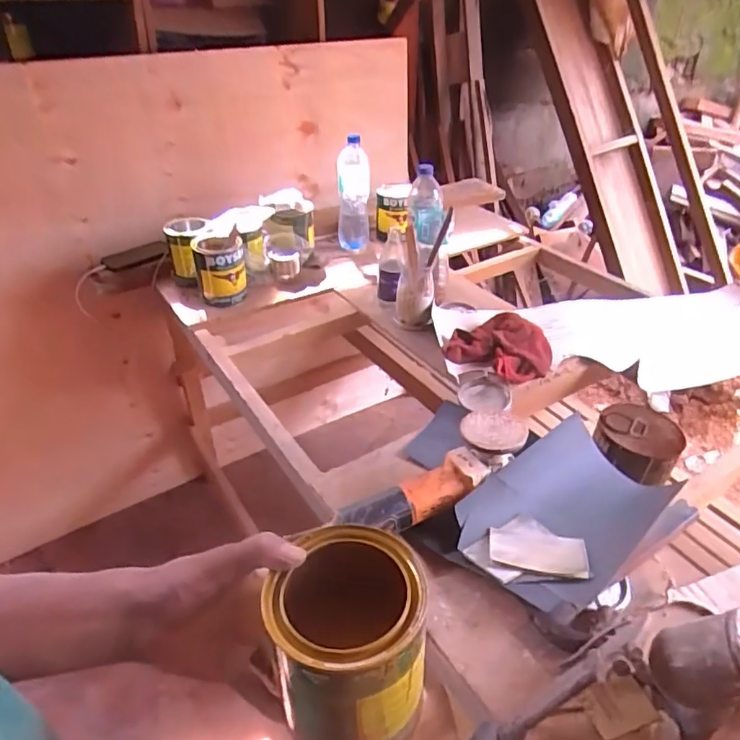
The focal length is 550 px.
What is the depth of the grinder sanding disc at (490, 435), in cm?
74.7
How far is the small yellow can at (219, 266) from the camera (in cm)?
116.8
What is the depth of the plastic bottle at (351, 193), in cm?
137.5
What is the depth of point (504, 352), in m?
1.024
